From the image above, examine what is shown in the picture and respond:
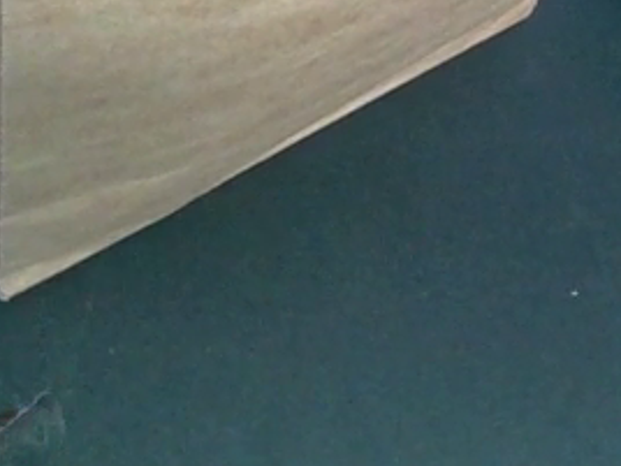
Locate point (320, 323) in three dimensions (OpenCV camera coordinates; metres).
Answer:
(0.005, 0.032, 0.341)

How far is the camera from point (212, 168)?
0.303 metres

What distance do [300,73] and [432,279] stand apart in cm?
13.5

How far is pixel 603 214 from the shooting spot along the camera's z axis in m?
0.398

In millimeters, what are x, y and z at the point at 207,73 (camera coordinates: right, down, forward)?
(-24, -38, 222)

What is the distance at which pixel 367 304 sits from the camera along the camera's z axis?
13.72 inches

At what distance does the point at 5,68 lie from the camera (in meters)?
0.186

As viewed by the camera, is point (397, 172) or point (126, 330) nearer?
point (126, 330)

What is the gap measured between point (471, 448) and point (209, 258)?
0.119 m

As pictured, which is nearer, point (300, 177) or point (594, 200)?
point (300, 177)

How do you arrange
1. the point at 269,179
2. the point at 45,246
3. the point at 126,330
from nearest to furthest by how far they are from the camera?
the point at 45,246 → the point at 126,330 → the point at 269,179

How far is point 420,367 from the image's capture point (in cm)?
34.7

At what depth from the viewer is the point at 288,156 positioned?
35.8cm

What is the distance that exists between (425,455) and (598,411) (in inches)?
3.16

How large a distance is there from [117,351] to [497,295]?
0.146m

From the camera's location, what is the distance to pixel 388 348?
34.6 cm

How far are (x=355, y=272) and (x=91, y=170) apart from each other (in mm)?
129

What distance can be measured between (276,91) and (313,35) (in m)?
0.030

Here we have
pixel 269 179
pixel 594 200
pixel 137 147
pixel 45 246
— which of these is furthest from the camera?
pixel 594 200

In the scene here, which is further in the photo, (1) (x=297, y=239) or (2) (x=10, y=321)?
(1) (x=297, y=239)

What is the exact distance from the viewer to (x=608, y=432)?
363 mm

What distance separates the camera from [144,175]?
272 millimetres

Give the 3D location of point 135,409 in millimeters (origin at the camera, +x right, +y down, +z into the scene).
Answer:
(-54, 56, 313)
